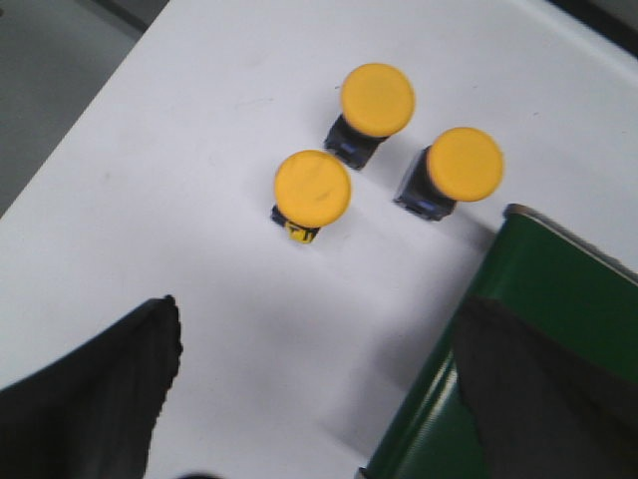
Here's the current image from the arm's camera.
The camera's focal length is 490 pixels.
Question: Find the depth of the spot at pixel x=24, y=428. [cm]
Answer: Maybe 6.1cm.

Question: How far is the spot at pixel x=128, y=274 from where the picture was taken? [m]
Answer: The spot at pixel x=128, y=274 sits about 0.291m away.

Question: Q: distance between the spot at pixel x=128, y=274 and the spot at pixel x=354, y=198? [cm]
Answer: Looks like 14.5cm.

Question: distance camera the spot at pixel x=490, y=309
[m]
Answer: Roughly 0.105m.

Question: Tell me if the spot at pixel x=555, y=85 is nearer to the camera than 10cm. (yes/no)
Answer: No.

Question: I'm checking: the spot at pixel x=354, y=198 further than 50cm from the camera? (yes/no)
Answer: No.

